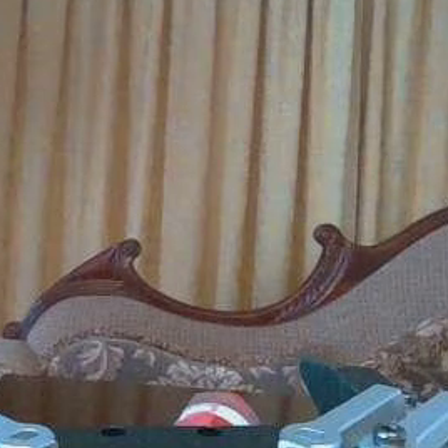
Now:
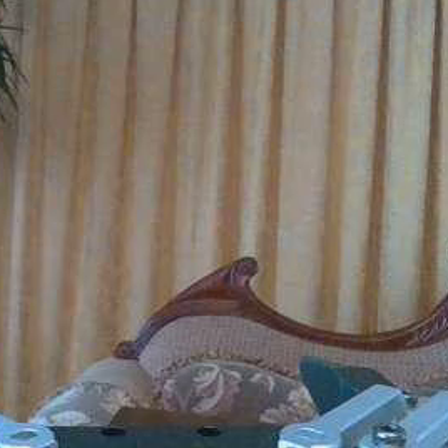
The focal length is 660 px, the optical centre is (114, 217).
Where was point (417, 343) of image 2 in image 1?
[284, 318]
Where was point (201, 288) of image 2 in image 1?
[87, 269]
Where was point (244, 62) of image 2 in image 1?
[132, 52]
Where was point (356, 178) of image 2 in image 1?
[234, 165]
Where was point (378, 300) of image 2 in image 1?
[252, 279]
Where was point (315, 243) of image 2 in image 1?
[196, 226]
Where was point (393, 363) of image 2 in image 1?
[263, 337]
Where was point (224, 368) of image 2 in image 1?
[108, 345]
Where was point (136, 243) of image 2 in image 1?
[25, 226]
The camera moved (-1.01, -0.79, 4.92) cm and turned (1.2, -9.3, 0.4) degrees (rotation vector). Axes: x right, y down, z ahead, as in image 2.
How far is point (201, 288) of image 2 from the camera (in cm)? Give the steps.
In image 1: (87, 269)
Lens distortion: small
Without the rotation = (87, 269) rotated by (-1.2, 9.3, -0.4) degrees = (195, 283)
Shift in x = 195 - 201 = -6 px, too small to triangulate
Depth ≈ 181.1 cm
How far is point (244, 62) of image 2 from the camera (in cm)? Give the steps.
In image 1: (132, 52)
Lens distortion: small
Without the rotation = (132, 52) rotated by (-1.2, 9.3, -0.4) degrees = (239, 63)
Shift in x = 239 - 244 = -5 px, too small to triangulate
Depth ≈ 231.1 cm
